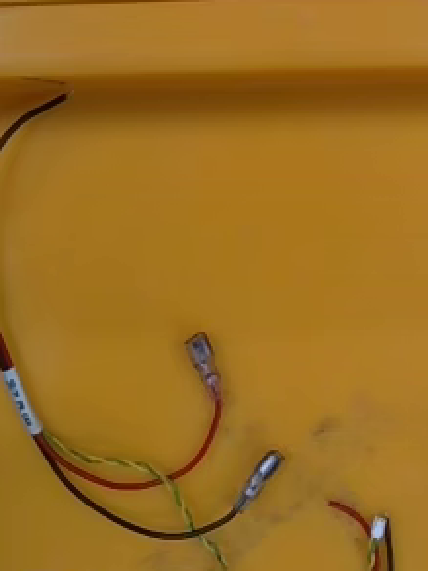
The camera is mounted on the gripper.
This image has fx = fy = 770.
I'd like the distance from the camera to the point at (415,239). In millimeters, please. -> approximately 234 mm
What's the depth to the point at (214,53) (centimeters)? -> approximately 16.3 cm
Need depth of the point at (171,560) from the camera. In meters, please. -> approximately 0.269 m
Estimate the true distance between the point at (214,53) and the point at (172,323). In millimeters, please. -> approximately 105 mm
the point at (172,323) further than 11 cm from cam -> yes
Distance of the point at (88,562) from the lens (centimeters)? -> approximately 27.1 cm
